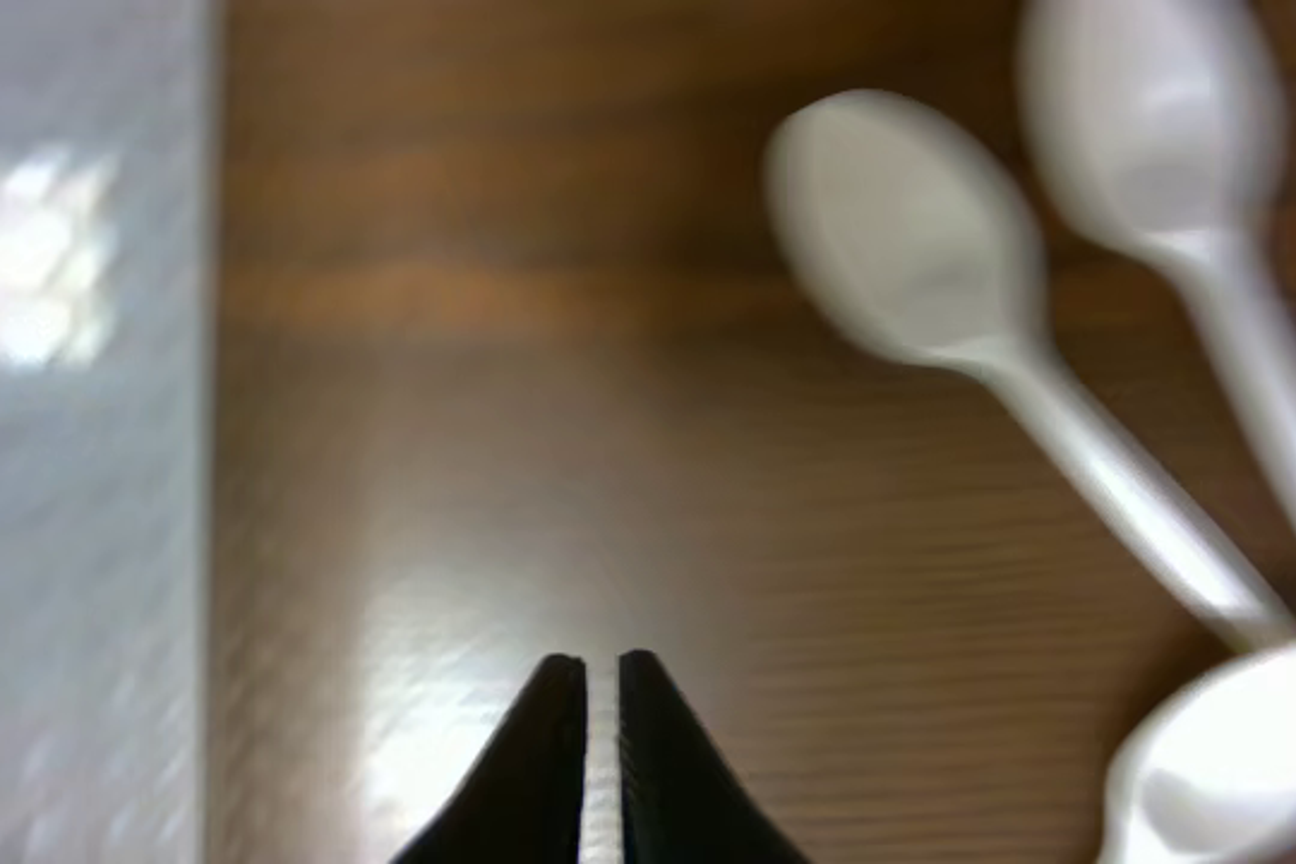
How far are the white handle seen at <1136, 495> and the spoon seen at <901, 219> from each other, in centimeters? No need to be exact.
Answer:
8 centimeters
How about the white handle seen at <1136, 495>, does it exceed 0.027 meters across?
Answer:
no
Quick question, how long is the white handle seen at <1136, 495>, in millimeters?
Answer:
88 millimeters
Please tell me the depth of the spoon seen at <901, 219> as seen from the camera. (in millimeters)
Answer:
168 millimeters
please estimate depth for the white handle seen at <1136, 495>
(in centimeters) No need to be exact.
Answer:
17 centimeters
